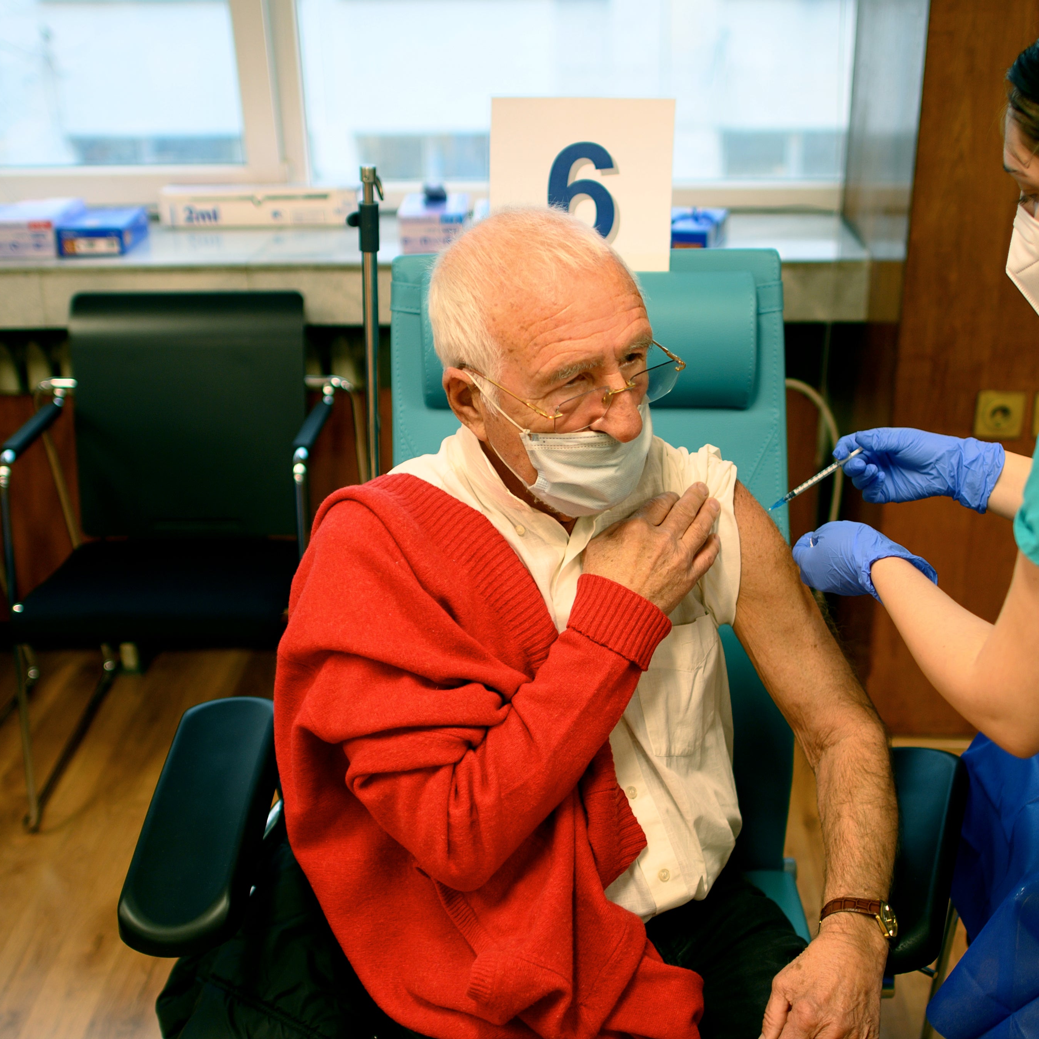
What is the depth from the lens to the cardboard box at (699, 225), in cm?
266.4
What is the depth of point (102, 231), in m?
2.691
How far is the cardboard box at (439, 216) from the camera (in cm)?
262.9
